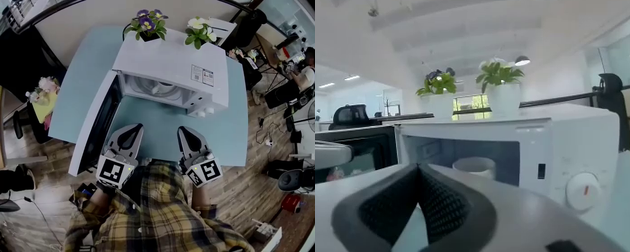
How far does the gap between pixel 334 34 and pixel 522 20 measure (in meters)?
5.209

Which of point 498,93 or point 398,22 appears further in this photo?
point 398,22

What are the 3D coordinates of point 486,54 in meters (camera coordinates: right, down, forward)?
(0.677, -2.699, 4.980)

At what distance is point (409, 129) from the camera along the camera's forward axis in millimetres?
311

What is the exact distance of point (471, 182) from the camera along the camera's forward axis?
85 mm

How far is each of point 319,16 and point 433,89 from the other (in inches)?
128.75

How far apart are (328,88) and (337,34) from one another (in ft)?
10.320

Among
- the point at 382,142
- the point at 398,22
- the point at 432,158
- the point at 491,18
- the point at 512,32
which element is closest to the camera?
the point at 382,142

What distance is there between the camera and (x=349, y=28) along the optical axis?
1.690m

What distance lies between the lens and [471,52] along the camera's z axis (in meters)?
4.747

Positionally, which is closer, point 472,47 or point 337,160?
point 337,160

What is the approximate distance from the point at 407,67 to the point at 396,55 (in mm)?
750

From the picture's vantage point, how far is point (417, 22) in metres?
2.833

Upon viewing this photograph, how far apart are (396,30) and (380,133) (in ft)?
13.781

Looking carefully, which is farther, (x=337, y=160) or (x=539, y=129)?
(x=539, y=129)

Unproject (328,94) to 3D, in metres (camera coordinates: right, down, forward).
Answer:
(-5.336, -1.002, 3.123)

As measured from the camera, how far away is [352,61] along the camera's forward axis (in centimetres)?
217.4

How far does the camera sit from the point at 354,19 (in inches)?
67.36

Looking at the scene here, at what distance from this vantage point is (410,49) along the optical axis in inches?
152.52

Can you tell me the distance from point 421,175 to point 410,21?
163.18 inches

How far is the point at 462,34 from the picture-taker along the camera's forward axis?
382.1 cm

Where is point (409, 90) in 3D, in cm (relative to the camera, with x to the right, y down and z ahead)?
(-249.7, -140.6, 489.6)

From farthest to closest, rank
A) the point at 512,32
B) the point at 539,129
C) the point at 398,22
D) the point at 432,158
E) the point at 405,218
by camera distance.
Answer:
the point at 512,32 > the point at 398,22 > the point at 432,158 > the point at 539,129 > the point at 405,218
